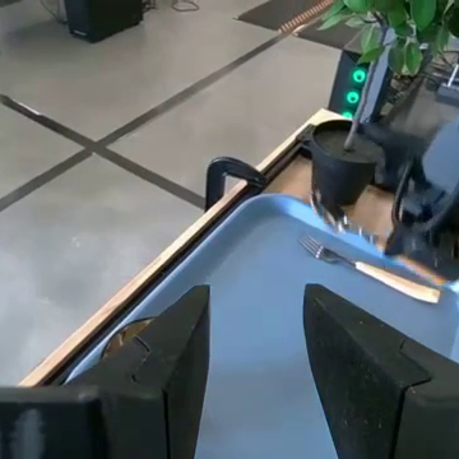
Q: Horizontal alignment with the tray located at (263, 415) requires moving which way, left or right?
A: right
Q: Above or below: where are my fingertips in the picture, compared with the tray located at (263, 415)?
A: above
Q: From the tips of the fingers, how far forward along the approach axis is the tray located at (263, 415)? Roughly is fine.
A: 24 cm
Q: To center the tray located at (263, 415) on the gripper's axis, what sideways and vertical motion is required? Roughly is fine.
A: right by 3 cm, down by 27 cm
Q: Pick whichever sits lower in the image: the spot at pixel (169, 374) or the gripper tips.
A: the spot at pixel (169, 374)
